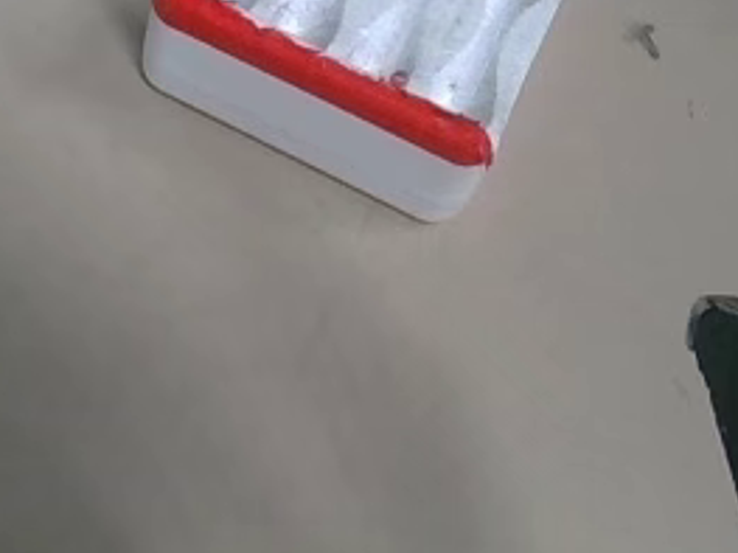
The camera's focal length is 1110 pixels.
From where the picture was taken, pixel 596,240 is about 194 mm away.
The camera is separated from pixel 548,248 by 191 mm.
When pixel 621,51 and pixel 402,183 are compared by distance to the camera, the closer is pixel 402,183.
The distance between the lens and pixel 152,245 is 172 mm.
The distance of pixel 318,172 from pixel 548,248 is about 40 mm.
